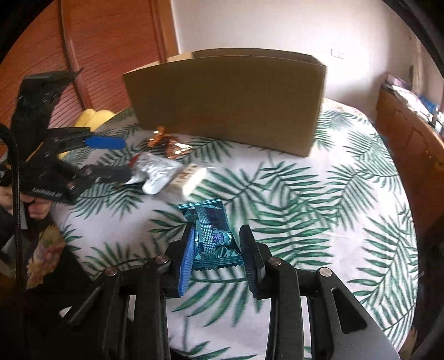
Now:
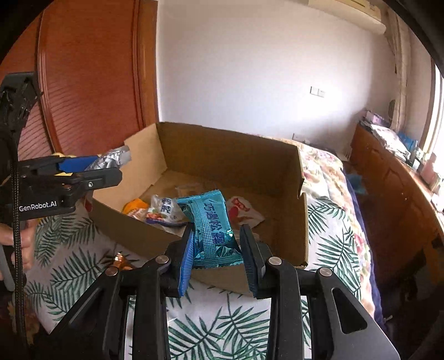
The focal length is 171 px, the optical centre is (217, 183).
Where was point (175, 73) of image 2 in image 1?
[196, 41]
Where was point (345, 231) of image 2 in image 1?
[370, 133]
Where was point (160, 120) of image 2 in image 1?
hidden
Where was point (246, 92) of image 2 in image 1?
hidden
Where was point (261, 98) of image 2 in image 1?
hidden
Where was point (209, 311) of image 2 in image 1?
[248, 162]
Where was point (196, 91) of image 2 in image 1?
hidden
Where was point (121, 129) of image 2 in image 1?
hidden
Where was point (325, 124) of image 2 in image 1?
[348, 86]
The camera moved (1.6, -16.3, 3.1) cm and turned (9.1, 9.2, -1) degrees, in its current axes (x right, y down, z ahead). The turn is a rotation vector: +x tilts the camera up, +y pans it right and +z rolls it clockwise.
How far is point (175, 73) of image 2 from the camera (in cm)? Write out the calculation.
Same point in image 1: (196, 41)
Lens distortion: too large to triangulate
Depth by eye ≈ 177.4 cm
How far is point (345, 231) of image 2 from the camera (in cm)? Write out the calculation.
Same point in image 1: (370, 133)
Lens distortion: too large to triangulate
Depth by eye ≈ 27.8 cm
